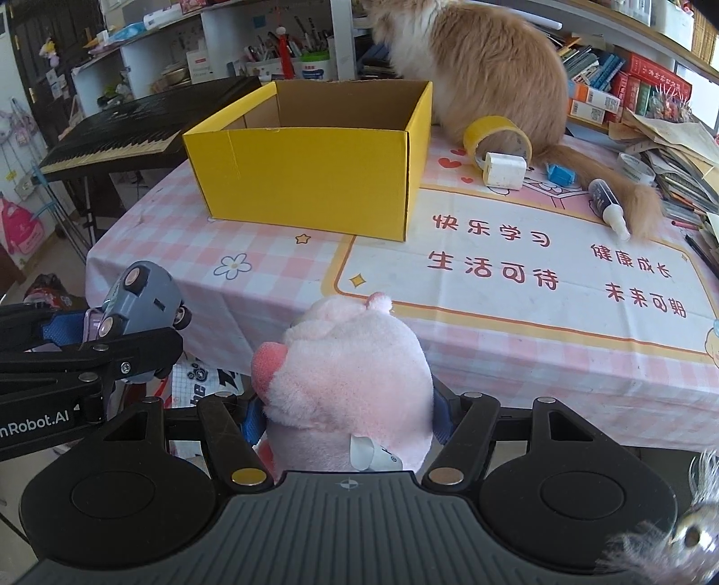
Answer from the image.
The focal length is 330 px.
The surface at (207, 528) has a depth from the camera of 0.04 m.
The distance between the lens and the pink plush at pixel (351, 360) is 0.10 m.
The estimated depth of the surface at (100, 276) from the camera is 0.39 m.
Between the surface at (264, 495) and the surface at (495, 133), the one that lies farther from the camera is the surface at (495, 133).
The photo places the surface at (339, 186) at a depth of 0.30 m.
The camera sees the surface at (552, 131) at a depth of 0.41 m.
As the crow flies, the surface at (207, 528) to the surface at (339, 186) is 0.30 m.
